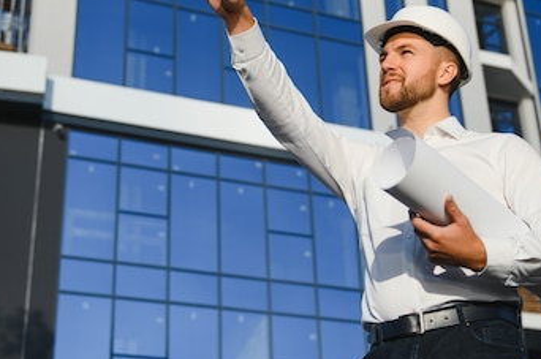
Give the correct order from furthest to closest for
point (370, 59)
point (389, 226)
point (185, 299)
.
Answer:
1. point (370, 59)
2. point (185, 299)
3. point (389, 226)

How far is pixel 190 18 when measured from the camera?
28.1 metres

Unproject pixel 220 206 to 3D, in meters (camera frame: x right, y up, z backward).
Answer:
(-1.20, -0.65, -26.29)

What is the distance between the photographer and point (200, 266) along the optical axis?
25.3m

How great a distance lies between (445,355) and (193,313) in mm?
21461

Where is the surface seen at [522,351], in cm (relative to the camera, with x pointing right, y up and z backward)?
(82, -56, -354)

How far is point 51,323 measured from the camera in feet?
75.7

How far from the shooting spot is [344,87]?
29.6 meters

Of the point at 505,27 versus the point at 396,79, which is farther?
the point at 505,27

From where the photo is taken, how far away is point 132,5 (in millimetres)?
27692

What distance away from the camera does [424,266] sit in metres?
3.62

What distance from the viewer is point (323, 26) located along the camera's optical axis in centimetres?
3031

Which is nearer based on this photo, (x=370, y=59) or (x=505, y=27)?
(x=370, y=59)

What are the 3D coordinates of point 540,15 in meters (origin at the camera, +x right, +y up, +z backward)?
(9.14, 5.57, -36.35)

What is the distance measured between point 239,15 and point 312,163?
66 cm

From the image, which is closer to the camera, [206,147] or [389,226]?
[389,226]

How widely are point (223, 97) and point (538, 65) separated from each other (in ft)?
42.2

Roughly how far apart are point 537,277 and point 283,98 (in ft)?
3.61

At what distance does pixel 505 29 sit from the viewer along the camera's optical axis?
36332mm

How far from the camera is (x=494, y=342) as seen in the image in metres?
3.45

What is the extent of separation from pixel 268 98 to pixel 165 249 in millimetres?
21522

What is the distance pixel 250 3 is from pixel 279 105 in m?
25.9

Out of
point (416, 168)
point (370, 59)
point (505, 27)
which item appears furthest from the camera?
point (505, 27)
